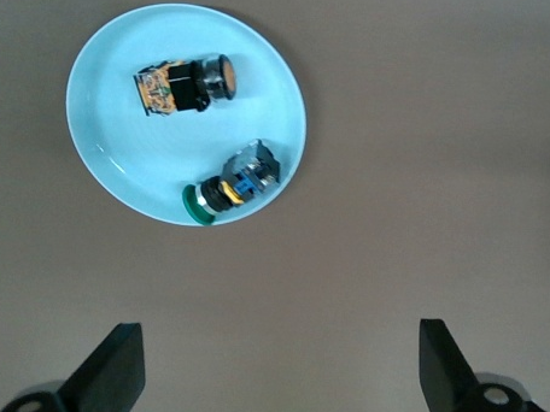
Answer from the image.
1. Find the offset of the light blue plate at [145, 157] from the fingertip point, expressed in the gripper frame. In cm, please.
To get to the light blue plate: 13.3cm to the left, 3.8cm up and 23.6cm forward.
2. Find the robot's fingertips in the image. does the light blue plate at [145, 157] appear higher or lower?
The light blue plate at [145, 157] is higher in the image.
